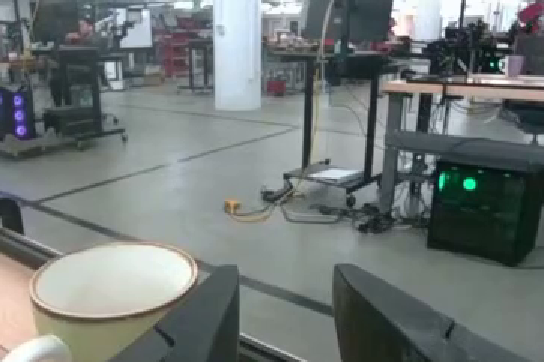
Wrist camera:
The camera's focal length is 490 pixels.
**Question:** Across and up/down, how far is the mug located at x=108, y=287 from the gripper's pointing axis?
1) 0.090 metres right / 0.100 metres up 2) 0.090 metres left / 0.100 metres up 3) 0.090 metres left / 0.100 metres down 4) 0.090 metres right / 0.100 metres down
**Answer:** 3

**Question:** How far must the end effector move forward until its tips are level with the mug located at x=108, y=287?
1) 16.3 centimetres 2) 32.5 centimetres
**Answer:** 1

